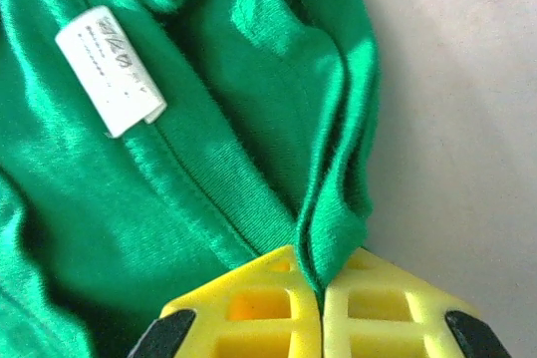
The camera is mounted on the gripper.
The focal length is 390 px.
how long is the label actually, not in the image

about 3.1 cm

